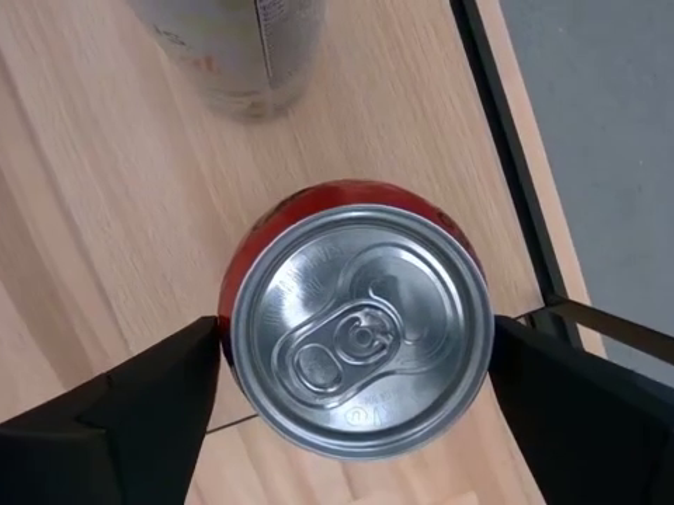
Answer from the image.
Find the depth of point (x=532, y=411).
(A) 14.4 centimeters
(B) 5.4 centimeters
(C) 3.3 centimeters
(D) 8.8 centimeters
(D)
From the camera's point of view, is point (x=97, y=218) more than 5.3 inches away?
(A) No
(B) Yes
(B)
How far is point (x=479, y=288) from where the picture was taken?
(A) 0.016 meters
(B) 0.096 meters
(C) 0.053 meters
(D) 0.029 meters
(B)
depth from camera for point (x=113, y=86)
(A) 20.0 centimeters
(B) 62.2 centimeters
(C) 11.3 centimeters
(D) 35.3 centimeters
(A)
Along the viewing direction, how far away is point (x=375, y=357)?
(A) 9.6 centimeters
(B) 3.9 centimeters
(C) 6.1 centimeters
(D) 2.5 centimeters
(A)
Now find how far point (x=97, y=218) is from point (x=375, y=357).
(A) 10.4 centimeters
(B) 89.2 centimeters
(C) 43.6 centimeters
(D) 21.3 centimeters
(D)
